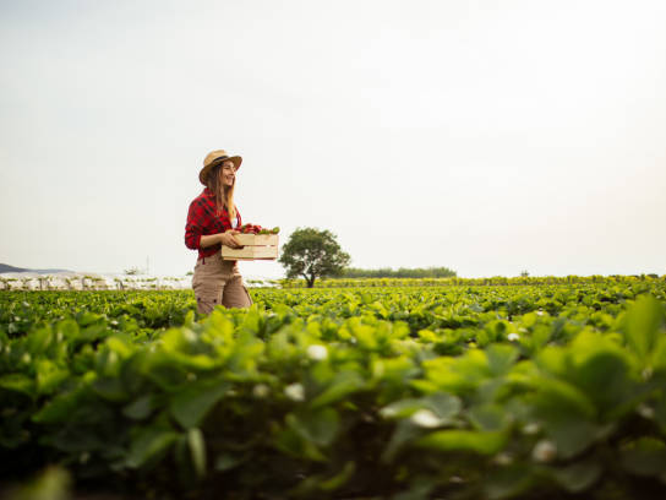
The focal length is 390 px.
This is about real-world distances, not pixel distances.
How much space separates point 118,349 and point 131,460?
1.46 ft

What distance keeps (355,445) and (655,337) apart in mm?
1030

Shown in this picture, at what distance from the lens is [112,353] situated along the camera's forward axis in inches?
57.9

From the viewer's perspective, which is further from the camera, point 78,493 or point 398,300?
point 398,300

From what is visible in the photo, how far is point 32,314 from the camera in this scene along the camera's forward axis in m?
3.89

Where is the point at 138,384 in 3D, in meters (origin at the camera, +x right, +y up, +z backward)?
(-0.67, -0.46, -1.36)

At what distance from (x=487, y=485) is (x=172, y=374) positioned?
3.29 ft

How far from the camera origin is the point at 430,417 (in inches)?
43.7

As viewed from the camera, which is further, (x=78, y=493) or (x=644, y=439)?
(x=78, y=493)

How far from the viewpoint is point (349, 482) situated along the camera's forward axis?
1.37 metres

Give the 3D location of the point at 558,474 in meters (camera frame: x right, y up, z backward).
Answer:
(0.56, -0.55, -0.94)

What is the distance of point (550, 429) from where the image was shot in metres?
0.97

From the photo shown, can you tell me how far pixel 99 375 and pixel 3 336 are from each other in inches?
42.1

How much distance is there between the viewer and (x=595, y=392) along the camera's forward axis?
1.00 meters

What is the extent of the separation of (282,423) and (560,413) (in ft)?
2.85

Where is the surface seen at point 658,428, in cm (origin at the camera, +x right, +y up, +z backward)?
(90, -50, -105)

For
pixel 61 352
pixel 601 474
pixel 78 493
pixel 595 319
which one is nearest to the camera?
pixel 601 474

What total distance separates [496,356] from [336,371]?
21.8 inches

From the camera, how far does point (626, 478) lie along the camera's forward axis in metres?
0.99

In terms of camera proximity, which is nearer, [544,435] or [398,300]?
[544,435]

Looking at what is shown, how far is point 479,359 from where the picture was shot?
1.30 metres

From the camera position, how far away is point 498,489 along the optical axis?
0.99m

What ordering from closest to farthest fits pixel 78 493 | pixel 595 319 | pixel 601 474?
pixel 601 474 → pixel 78 493 → pixel 595 319
